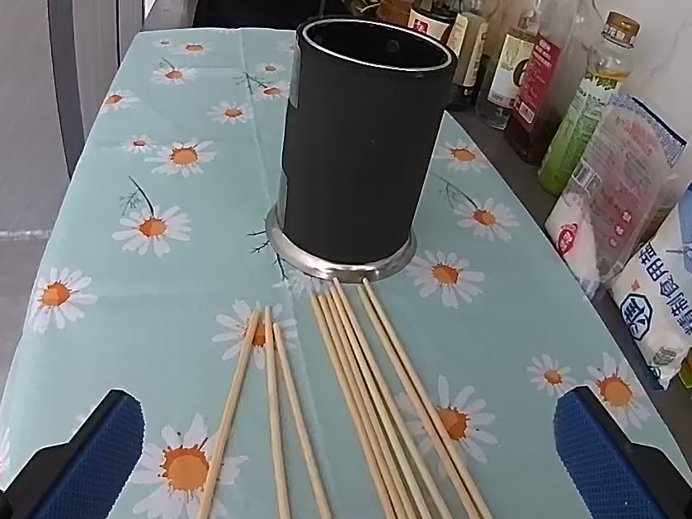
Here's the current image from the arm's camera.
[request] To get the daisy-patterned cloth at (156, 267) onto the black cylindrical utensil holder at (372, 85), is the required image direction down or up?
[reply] up
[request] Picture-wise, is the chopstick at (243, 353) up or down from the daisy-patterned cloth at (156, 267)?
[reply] down
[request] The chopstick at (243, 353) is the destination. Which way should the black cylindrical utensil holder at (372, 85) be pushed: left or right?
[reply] left
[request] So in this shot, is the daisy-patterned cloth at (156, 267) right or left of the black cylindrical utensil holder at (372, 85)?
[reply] left
